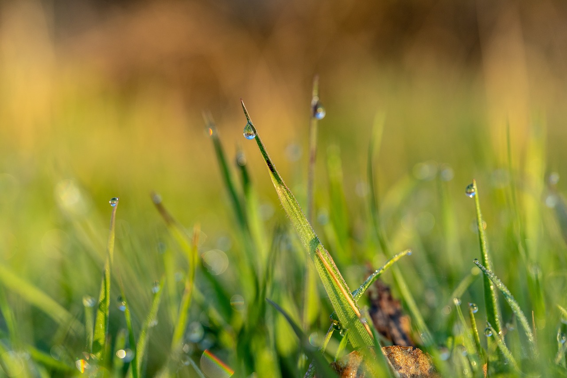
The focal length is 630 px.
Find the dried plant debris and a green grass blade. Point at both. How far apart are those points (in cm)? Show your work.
Dried plant debris: at (389, 315), depth ≈ 11.4 cm
Green grass blade: at (319, 255), depth ≈ 9.1 cm
Gap in the image plane ≈ 1.9 cm
Depth gap = 11.4 − 9.1 = 2.3 cm
Straight-line distance = √(gap in the image plane² + depth gap²) = √(1.9² + 2.3²) = 3.0 cm
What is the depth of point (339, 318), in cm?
9.3
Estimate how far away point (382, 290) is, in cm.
11.8
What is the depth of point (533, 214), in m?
0.148
